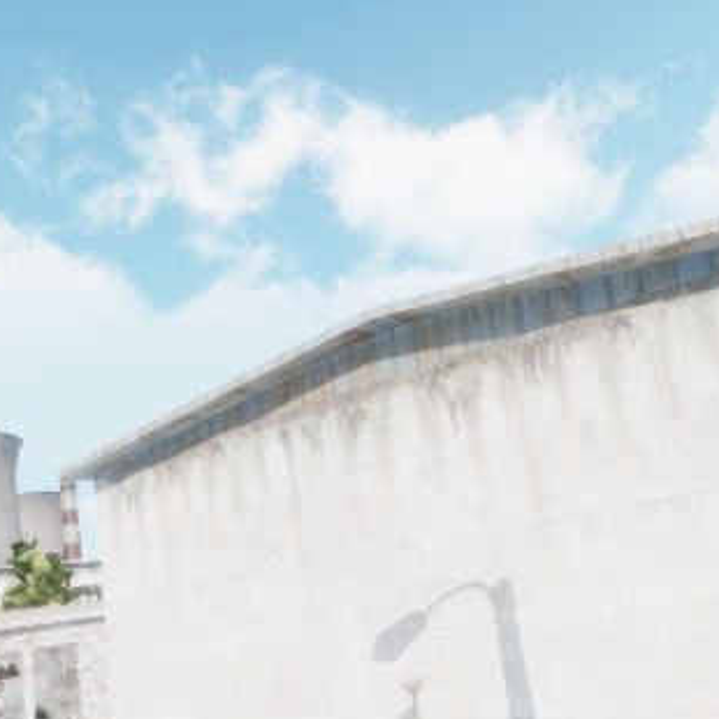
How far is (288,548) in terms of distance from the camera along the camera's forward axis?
1295 centimetres

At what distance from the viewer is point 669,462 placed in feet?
30.4

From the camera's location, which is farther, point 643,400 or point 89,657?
point 89,657

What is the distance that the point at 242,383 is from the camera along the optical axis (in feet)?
44.0

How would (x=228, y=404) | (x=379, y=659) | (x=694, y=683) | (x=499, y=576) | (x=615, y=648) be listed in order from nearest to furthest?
1. (x=694, y=683)
2. (x=615, y=648)
3. (x=499, y=576)
4. (x=379, y=659)
5. (x=228, y=404)

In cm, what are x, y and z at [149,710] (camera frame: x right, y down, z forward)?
(-415, 708, 1447)

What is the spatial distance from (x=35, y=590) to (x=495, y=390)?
38877mm

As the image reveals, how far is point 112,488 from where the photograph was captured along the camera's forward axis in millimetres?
16220

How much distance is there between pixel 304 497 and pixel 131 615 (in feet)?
17.3

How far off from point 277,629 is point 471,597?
4006mm

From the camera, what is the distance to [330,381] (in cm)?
1298

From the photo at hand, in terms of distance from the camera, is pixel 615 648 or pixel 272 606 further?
pixel 272 606

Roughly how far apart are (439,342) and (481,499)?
102 inches

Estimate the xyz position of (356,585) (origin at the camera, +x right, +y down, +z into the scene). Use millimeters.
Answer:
(-29, 3783, 11939)

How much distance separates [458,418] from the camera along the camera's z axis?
445 inches

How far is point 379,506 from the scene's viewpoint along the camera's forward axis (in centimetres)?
1192

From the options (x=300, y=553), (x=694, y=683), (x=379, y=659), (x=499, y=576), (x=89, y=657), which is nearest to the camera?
(x=694, y=683)

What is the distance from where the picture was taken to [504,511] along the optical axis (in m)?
10.6

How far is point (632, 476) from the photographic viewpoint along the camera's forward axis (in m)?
9.53

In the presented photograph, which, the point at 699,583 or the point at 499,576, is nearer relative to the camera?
the point at 699,583

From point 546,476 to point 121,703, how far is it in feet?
34.3

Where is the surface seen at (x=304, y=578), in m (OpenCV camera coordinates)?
(-0.91, 3.86, 12.61)

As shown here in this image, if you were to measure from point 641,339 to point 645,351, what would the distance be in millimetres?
174
